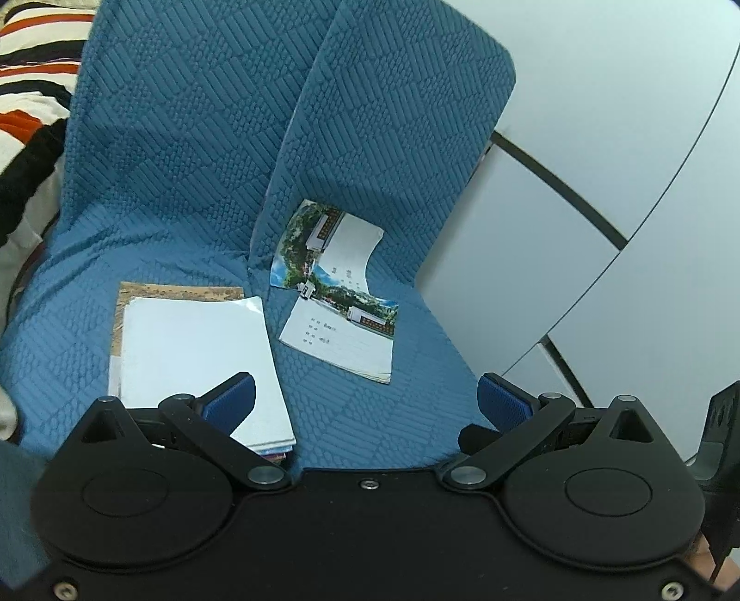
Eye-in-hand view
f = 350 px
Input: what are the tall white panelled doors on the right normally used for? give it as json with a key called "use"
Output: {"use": "closing off a cupboard or wardrobe where things are stored"}
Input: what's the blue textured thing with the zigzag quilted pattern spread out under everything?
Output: it's a blue quilted fabric cover.
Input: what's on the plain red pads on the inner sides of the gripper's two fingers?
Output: the pads on the gripper's fingers are actually blue, not red, and nothing is held against them.
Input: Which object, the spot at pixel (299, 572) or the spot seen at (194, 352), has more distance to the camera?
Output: spot seen at (194, 352)
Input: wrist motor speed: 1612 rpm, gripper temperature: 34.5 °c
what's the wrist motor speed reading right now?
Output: the wrist motor speed is 1612 rpm.
